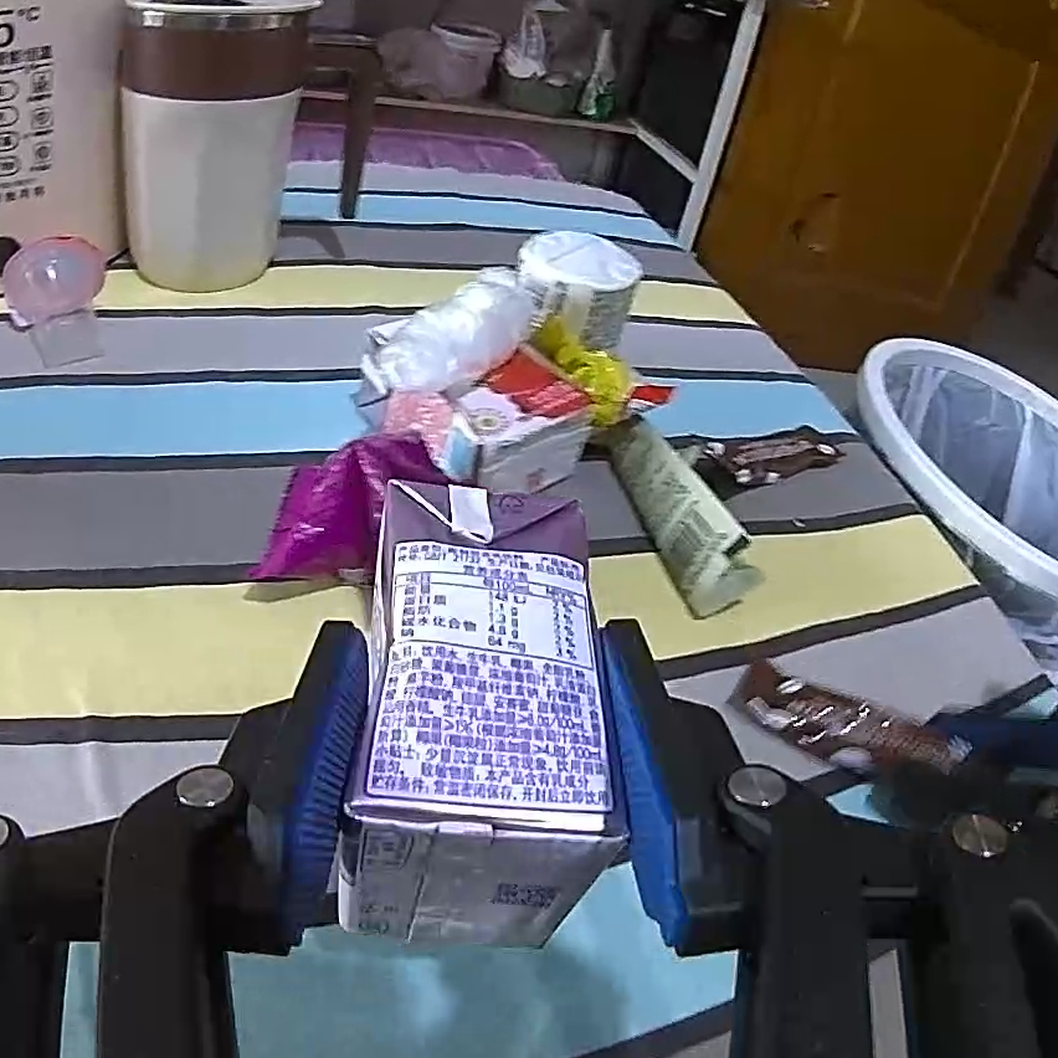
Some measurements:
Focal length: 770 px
If the magenta wrapper tows the green sachet at pixel 681,523 behind it, which way is the pair heading in the image, left or right?
Left.

After rotating the photo 90 degrees counterclockwise, is the magenta wrapper lower or higher than the green sachet at pixel 681,523?
Lower.

